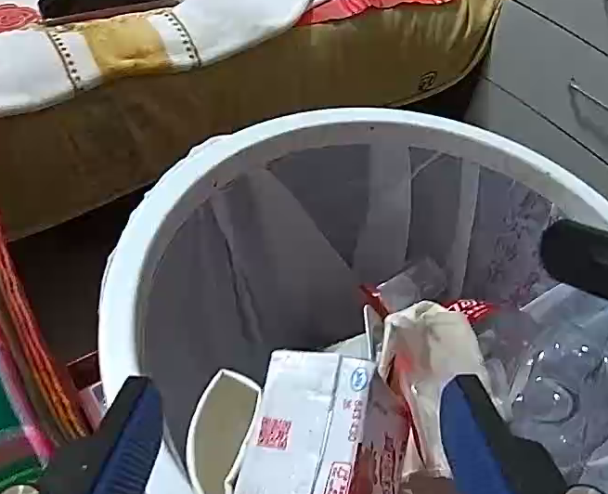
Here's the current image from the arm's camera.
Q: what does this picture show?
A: a gripper is held over a round white bin with a box, clear plastic and other packaging inside, with a bed and grey drawers behind it.
Q: Estimate how far pixel 19,392 lies from the white trash bin at pixel 160,214 in the physical scene.
A: ~3.3 inches
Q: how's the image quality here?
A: a bit soft and grainy
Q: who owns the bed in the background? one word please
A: unknown
